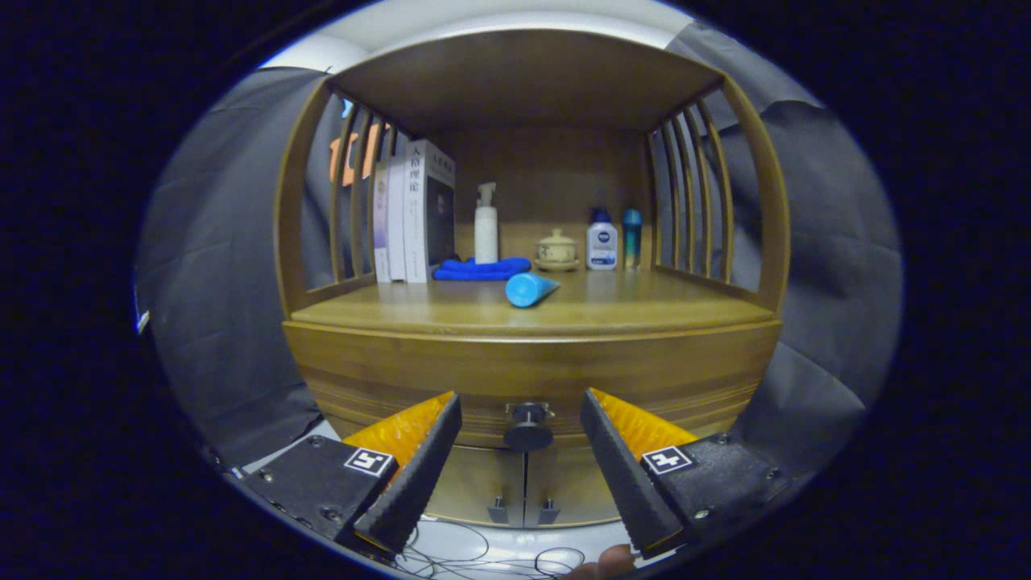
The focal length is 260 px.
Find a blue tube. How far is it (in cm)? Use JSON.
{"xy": [527, 287], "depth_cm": 22.7}
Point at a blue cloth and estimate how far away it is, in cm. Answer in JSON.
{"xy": [456, 271], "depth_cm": 40.0}
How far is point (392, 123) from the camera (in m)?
0.34
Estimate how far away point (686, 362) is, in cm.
17.9
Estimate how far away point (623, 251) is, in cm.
50.8
